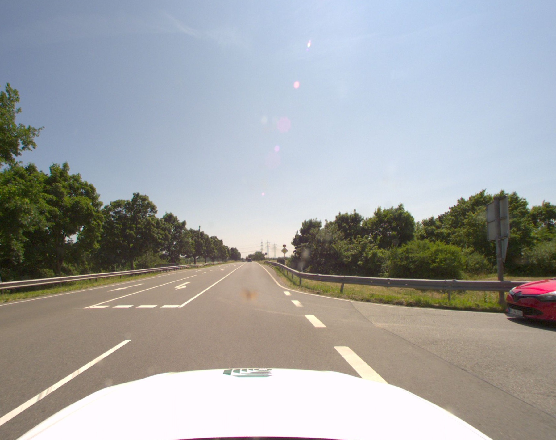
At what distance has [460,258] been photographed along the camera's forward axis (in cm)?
2834

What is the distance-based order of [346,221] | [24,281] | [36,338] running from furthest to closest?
[346,221] → [24,281] → [36,338]

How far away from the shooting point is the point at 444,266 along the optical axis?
27633mm

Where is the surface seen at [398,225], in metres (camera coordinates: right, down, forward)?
(15.39, 0.88, 41.46)

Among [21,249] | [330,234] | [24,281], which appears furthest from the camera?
[330,234]

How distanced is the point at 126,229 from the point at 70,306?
78.2ft

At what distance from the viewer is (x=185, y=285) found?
17.2 m

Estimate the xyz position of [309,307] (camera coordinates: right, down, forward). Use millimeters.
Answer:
(938, 2703, 9214)

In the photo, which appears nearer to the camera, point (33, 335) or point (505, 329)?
point (33, 335)

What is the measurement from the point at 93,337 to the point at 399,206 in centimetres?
4249

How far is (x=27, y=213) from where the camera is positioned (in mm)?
13426

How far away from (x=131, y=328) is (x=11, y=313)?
5.35 m

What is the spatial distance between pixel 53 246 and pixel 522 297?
26609 millimetres

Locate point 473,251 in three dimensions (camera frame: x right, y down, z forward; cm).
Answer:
(2162, 371, 3624)

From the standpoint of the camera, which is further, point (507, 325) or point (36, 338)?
point (507, 325)

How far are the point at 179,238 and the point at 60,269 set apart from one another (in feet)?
103

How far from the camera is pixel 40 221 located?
1383cm

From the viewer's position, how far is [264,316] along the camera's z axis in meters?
7.60

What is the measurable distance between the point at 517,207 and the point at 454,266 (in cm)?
2166

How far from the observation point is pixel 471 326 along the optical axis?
6762 millimetres

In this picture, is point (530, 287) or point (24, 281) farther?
point (24, 281)

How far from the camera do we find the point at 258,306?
9515 mm

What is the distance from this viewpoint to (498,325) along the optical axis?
22.6 ft
